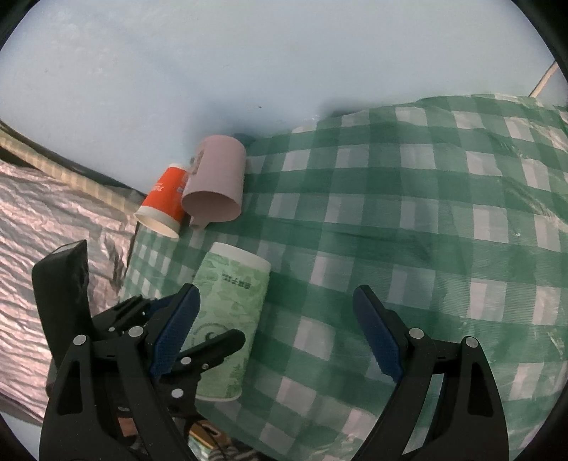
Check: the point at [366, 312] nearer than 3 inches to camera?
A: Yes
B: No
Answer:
B: No
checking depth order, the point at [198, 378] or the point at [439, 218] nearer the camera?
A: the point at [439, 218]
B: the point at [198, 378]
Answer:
B: the point at [198, 378]
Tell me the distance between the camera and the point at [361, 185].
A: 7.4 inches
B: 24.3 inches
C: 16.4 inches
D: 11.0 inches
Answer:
A: 7.4 inches
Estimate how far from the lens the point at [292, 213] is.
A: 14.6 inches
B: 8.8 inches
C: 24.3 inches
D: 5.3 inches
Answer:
B: 8.8 inches
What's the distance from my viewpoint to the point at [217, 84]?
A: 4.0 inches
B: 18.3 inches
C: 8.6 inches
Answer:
C: 8.6 inches
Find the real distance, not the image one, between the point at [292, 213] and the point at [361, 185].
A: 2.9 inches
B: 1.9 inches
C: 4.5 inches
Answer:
A: 2.9 inches
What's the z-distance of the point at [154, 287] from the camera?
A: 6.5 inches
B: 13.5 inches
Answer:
B: 13.5 inches
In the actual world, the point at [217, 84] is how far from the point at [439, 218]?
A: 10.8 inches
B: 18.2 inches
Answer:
A: 10.8 inches
